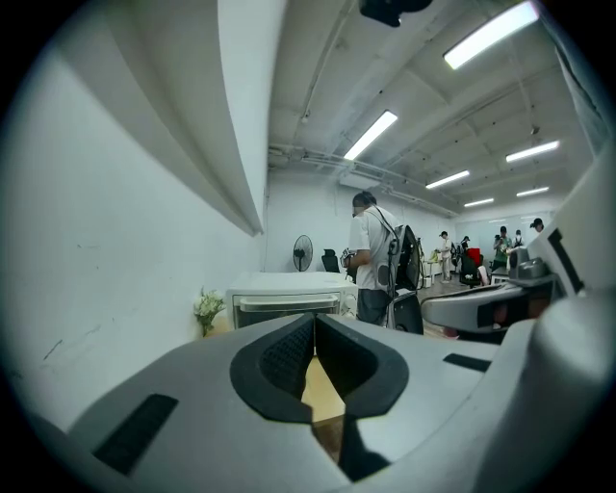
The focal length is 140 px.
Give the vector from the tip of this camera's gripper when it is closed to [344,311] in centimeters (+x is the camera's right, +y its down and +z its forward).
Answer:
(10.5, 17.5, 35.1)

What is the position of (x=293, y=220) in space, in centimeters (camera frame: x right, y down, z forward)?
(-41.8, -55.0, 337.1)

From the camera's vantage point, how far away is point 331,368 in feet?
0.281

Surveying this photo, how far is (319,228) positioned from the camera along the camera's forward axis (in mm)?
3477

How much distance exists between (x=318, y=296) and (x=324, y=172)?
3.798 m

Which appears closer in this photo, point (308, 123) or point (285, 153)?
point (308, 123)

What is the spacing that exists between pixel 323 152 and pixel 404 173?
2.498 m

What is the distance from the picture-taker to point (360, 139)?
6.448ft

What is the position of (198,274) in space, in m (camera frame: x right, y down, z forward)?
(-0.472, 0.129, 0.518)

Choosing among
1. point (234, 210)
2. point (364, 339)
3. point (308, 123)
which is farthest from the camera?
point (308, 123)

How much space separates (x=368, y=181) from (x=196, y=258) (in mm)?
3826

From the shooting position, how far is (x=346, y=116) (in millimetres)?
1803

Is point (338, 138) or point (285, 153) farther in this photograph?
point (285, 153)

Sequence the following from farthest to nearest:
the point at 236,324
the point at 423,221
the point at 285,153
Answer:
the point at 423,221
the point at 285,153
the point at 236,324

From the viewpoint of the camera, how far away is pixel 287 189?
341.0 centimetres

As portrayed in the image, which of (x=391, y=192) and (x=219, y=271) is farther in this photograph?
(x=391, y=192)

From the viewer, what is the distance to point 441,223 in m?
4.495

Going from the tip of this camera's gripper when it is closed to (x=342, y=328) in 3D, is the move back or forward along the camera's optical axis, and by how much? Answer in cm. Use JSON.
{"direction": "back", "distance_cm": 2.6}

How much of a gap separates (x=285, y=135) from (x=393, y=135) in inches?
80.11

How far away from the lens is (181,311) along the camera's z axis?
0.364 m

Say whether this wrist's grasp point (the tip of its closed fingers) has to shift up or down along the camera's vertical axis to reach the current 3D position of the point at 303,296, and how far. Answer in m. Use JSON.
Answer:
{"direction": "down", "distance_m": 0.103}

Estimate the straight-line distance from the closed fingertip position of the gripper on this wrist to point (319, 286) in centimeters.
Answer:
35.9

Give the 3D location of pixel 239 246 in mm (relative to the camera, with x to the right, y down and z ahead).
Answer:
(-692, 26, 1319)

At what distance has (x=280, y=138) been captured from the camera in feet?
7.581

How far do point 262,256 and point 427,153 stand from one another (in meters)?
4.482

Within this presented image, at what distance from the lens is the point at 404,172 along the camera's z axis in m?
3.438

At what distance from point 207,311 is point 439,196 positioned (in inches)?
261.52
